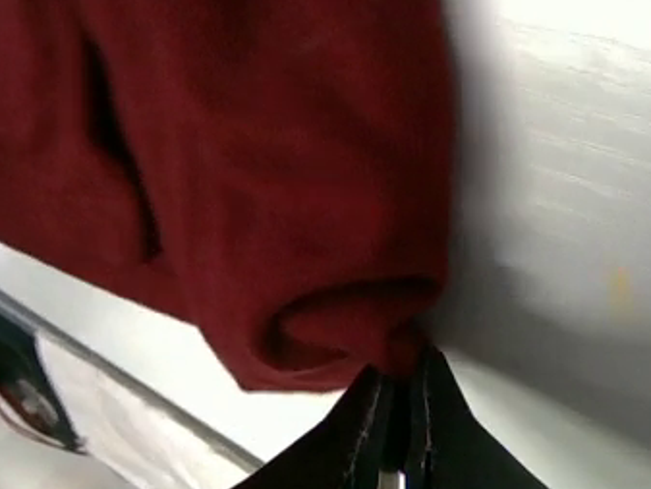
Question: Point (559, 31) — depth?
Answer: About 99 millimetres

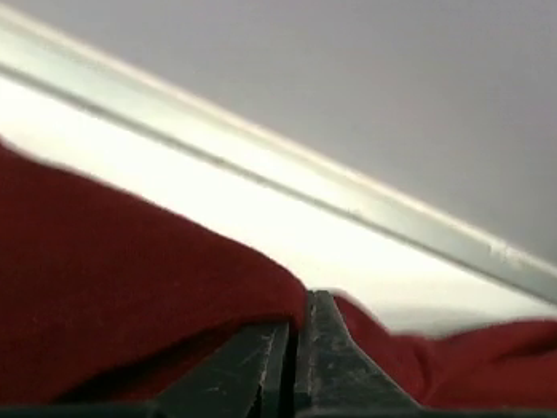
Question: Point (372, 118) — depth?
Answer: About 356 millimetres

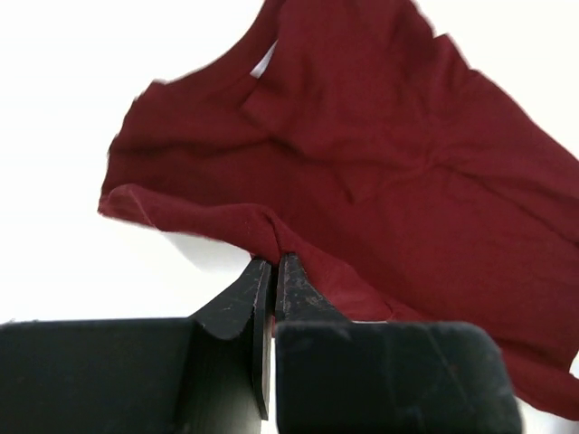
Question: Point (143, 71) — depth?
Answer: About 285 millimetres

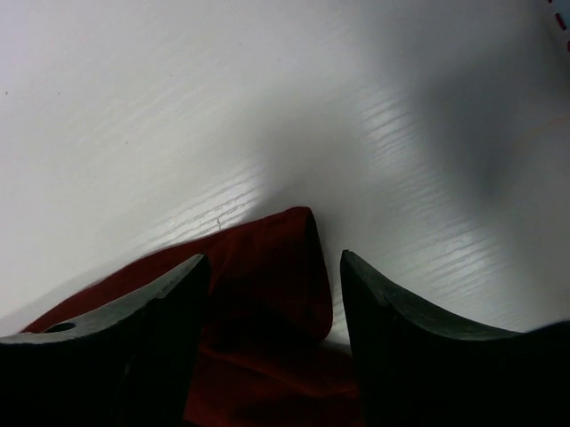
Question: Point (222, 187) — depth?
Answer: About 177 millimetres

